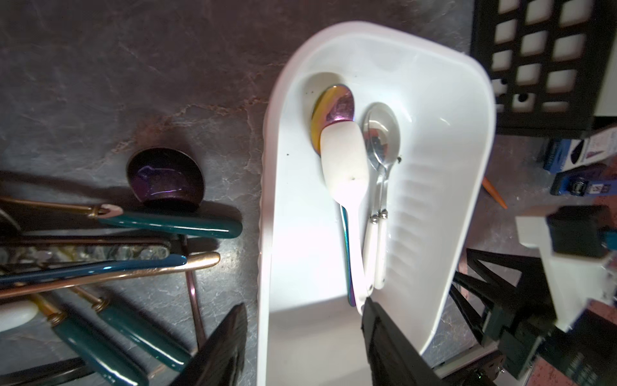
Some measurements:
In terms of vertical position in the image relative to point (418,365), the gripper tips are further up.
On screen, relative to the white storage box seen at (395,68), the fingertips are lower.
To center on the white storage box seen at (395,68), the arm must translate right.
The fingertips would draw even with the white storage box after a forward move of 10.6 centimeters.
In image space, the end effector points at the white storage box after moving up.
